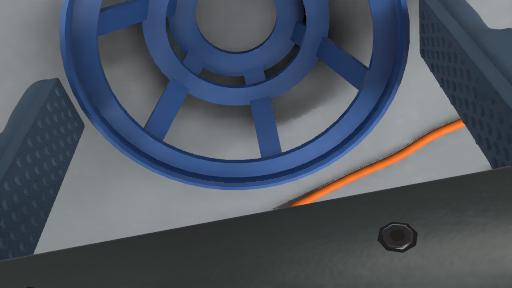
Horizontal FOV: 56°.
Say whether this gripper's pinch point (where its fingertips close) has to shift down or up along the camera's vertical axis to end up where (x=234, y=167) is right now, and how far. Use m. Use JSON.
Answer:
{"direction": "down", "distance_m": 0.034}

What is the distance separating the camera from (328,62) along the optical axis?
0.573ft

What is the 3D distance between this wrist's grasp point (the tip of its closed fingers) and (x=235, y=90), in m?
0.037

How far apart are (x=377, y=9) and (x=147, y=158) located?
93 mm

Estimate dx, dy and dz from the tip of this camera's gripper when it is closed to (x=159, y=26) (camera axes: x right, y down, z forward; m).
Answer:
(-0.028, -0.017, 0.018)

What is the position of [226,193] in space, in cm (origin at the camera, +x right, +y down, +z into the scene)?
(-1.5, 2.4, 23.7)

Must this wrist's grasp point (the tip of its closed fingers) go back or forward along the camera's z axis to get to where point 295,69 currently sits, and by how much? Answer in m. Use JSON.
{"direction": "forward", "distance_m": 0.032}

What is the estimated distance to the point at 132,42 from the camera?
0.184 metres

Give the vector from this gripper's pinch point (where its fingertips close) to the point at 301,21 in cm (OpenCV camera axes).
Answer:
(2.2, -2.1, 2.9)

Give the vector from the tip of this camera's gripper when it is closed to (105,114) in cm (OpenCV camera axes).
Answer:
(-4.6, 1.5, 1.3)

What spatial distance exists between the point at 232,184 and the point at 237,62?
0.048m

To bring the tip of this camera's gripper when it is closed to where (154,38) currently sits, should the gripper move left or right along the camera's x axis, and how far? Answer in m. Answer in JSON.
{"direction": "left", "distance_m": 0.031}

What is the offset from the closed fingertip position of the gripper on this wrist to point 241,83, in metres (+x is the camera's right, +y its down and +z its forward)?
(-0.001, 0.000, 0.047)

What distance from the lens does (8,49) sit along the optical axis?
0.184 m

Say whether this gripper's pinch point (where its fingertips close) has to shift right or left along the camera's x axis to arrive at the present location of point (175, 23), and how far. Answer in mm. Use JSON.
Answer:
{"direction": "left", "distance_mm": 24}

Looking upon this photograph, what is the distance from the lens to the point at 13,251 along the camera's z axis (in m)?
0.112

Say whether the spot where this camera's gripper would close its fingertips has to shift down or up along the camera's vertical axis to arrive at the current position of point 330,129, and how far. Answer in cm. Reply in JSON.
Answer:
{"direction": "down", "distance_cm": 2.0}

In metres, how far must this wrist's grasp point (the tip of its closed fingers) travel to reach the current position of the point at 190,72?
0.036

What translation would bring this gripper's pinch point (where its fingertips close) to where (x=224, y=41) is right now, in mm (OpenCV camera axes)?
(-7, -15, 35)

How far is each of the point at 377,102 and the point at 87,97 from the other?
0.097 metres
